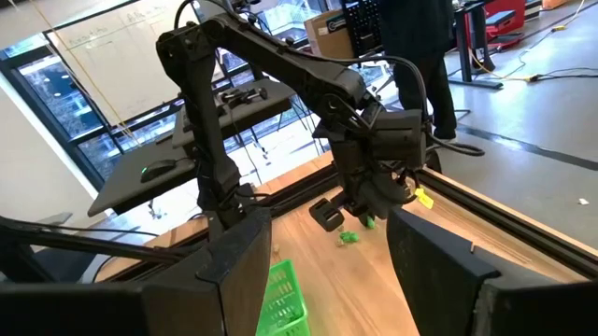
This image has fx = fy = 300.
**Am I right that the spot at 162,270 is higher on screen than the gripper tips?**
No.

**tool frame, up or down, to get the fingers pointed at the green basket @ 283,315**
The gripper should go down.

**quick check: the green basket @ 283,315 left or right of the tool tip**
I'm going with left.

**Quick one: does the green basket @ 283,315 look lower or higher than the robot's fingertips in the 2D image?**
In the 2D image, the green basket @ 283,315 appears lower than the robot's fingertips.

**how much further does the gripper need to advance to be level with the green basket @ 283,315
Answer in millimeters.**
Approx. 238 millimeters.

